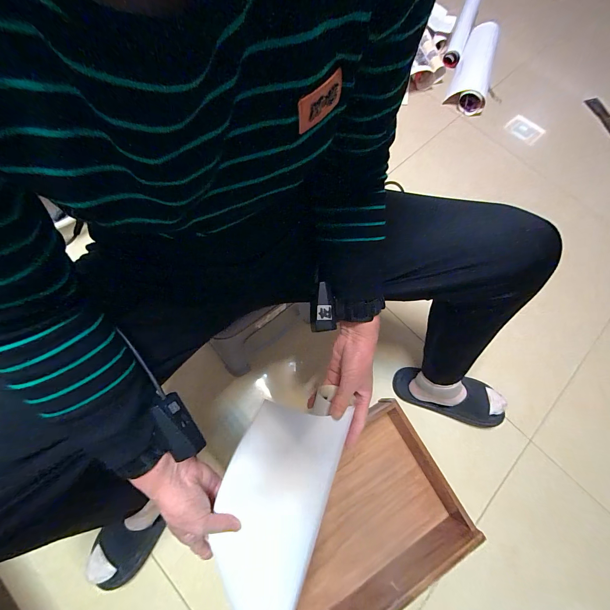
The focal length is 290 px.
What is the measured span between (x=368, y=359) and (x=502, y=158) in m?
1.20

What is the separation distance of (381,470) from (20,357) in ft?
2.33

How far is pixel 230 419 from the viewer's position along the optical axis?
0.73 m

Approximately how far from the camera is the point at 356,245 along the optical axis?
0.40m

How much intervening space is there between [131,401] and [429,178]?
1389mm

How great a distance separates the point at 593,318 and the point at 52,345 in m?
1.37

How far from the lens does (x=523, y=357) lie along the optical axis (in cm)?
92.2

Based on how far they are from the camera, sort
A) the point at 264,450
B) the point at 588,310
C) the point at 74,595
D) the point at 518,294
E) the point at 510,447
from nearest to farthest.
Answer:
the point at 264,450
the point at 518,294
the point at 74,595
the point at 510,447
the point at 588,310

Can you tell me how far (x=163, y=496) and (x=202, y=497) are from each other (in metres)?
0.05

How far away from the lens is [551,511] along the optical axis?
29.18 inches

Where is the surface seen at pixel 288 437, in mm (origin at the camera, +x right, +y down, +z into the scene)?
(-20, 168, 370)

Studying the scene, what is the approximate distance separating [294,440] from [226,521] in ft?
0.42

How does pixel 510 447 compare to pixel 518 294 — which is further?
pixel 510 447

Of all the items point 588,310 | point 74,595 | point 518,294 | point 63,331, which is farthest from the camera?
point 588,310

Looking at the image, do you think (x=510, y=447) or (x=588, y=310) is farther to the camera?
(x=588, y=310)

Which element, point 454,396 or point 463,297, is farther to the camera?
point 454,396

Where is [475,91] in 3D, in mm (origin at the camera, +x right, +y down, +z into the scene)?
(644, -808, 1104)

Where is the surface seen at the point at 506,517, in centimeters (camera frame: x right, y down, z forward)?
(53.0, 55.7, 76.6)

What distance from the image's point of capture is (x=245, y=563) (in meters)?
0.40

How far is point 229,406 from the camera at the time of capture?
2.433 ft

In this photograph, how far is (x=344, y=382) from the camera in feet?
1.30

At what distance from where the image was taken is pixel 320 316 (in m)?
0.40

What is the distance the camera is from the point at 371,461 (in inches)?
27.58
